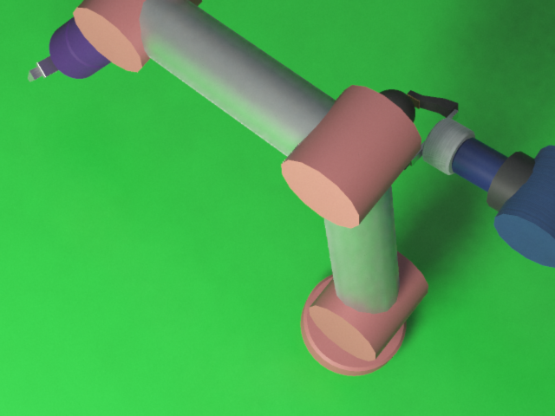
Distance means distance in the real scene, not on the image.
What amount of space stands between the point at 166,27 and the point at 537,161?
0.48 metres

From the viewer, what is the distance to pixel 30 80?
2.15m

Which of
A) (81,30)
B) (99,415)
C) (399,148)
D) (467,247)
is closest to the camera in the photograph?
(399,148)

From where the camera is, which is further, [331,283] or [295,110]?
[331,283]

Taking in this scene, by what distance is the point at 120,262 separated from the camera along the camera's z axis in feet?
7.27

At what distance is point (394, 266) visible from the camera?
78.20 inches

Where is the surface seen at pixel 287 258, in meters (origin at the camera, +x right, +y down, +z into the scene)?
(0.013, 0.068, 2.248)

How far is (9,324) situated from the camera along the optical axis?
85.44 inches

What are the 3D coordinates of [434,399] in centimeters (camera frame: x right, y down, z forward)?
(20.7, 25.4, 221.2)

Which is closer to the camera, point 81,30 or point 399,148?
point 399,148

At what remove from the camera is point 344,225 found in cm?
180.0

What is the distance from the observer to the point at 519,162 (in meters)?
2.01

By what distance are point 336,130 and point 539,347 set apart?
63.8 cm

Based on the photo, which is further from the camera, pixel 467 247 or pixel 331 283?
pixel 467 247

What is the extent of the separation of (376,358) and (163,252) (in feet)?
1.04

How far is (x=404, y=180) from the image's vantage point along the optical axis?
230.6 centimetres

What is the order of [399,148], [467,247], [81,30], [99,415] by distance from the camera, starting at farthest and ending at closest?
[467,247]
[99,415]
[81,30]
[399,148]

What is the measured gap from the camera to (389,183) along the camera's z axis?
1.78 m

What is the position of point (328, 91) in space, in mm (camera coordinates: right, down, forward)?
(71, -163, 2334)

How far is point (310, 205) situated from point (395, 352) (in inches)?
17.11

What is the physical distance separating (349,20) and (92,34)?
511mm

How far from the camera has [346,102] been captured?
177.7 centimetres

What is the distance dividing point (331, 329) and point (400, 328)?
13.5 centimetres
